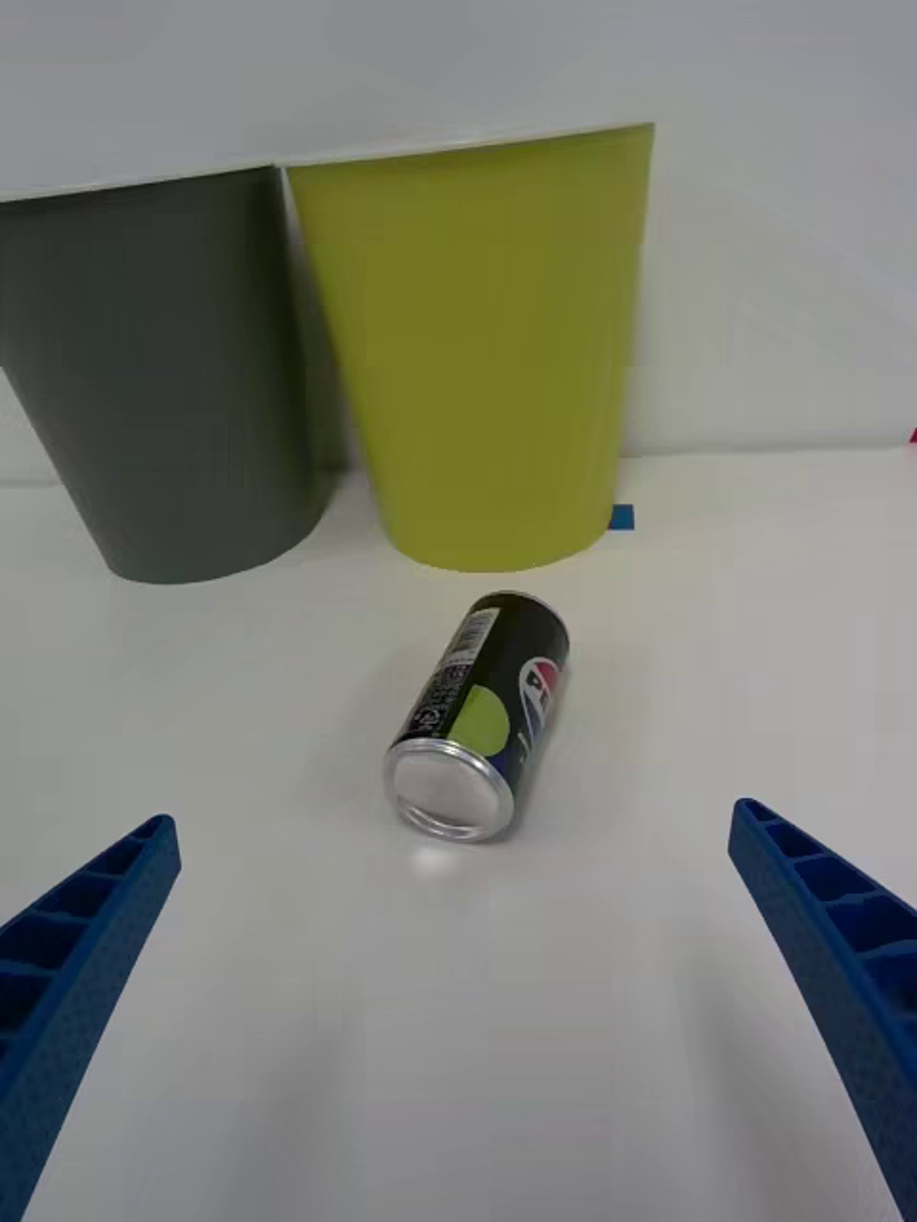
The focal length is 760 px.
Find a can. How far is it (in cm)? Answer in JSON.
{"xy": [467, 749], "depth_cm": 27.0}
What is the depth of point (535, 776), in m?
0.32
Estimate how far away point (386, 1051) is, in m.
0.23
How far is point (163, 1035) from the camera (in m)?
0.24
